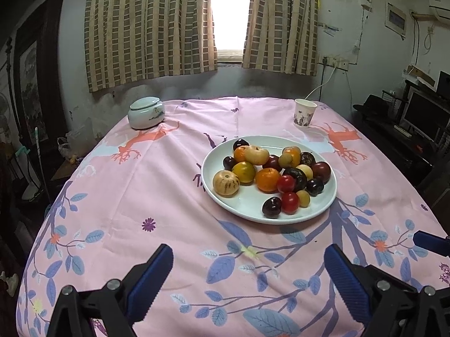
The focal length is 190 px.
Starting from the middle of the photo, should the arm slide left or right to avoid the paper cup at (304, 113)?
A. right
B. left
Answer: B
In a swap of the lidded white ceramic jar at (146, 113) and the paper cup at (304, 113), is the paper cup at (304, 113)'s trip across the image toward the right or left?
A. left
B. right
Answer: A
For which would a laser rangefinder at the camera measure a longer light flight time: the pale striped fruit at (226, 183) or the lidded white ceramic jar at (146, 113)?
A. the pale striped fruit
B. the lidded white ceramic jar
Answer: B
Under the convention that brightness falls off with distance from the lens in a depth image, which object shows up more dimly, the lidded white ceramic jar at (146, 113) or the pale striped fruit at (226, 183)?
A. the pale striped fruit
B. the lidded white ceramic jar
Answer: B
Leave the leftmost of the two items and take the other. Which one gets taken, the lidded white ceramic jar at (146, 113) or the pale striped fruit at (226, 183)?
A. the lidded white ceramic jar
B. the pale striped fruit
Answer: B
